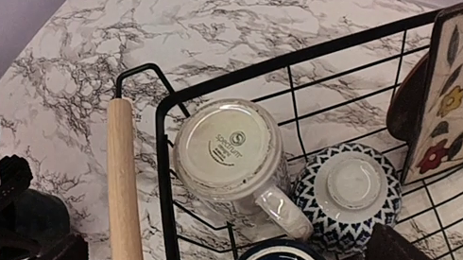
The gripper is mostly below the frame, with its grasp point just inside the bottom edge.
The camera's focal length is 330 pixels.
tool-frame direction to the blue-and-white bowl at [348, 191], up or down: down
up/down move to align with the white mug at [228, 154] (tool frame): down 6 cm
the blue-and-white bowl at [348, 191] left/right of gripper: right
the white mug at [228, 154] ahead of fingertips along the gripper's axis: 14 cm
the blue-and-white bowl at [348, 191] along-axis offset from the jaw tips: 13 cm
